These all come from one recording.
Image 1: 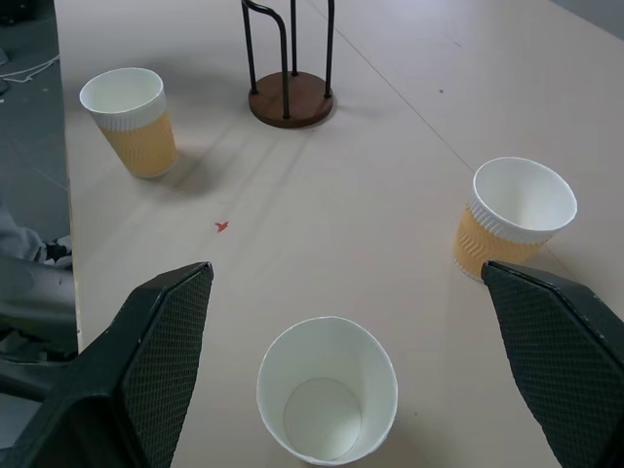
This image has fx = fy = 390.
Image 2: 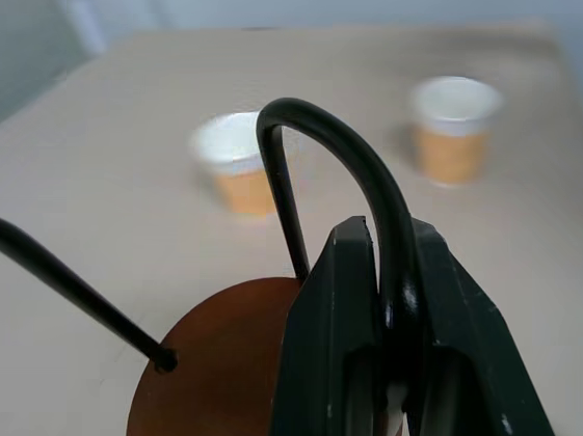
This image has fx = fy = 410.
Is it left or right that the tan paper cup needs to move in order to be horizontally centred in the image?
left
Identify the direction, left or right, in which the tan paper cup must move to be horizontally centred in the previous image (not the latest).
right
